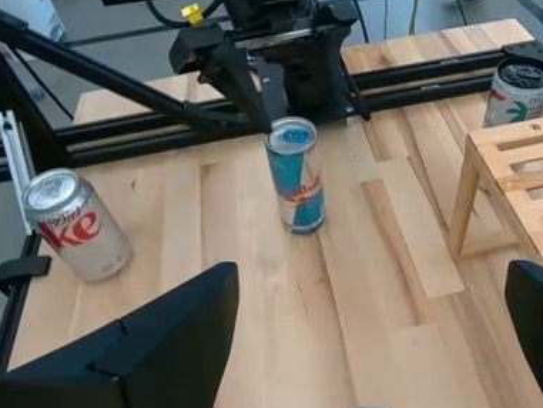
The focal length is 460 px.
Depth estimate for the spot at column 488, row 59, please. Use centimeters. 67.7 centimeters or so.
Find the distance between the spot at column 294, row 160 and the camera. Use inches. 17.6 inches.
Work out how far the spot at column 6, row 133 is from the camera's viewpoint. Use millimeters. The camera is 614 millimeters from the spot at column 6, row 133.
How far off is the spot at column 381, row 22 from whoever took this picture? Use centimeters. Depth: 243.7 centimeters.
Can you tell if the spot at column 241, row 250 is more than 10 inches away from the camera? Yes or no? yes
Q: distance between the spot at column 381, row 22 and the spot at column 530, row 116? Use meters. The distance is about 2.223 meters.
